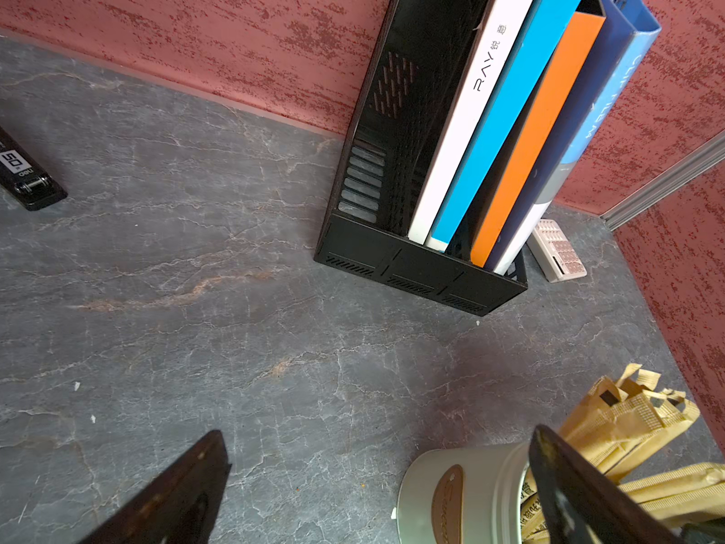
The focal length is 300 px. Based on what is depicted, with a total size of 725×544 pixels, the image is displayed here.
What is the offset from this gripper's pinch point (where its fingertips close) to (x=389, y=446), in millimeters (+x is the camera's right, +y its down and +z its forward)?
(23, 116, 216)

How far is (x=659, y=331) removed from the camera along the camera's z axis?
574mm

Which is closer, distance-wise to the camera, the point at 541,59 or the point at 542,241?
the point at 541,59

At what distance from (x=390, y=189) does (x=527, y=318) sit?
284mm

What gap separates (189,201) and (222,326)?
0.150 meters

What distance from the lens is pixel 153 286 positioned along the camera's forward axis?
1.010 feet

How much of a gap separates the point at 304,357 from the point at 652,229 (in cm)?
82.1

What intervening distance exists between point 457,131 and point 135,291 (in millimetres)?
320

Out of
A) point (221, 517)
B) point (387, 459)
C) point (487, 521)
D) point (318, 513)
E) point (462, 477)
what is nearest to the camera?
point (487, 521)

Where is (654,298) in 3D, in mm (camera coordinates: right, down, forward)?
(651, 56, 647)

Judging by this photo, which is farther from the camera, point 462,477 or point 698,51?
point 698,51

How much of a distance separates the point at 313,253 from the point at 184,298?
14.4 cm

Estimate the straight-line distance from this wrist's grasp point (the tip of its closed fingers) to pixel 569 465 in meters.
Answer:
0.052

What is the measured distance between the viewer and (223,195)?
0.380m

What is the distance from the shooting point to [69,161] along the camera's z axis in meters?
0.336

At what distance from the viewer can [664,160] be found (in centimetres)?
59.8

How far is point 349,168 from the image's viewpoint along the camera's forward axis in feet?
1.547

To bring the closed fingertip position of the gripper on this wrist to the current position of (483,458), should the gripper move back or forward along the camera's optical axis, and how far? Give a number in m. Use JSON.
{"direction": "forward", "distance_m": 0.120}

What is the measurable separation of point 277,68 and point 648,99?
0.606 m

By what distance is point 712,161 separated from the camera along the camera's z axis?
1.879 feet

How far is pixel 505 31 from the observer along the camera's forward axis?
182 millimetres

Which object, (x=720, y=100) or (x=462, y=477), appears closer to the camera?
(x=462, y=477)

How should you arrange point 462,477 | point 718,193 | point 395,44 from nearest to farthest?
1. point 462,477
2. point 395,44
3. point 718,193

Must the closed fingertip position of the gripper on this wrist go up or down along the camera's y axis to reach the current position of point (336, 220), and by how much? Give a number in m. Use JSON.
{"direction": "up", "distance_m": 0.099}

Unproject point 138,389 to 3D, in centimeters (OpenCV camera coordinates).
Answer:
(-18.8, 9.2, 26.7)

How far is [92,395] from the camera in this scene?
10.06 inches

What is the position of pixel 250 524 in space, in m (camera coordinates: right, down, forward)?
(-0.089, 0.189, 0.250)
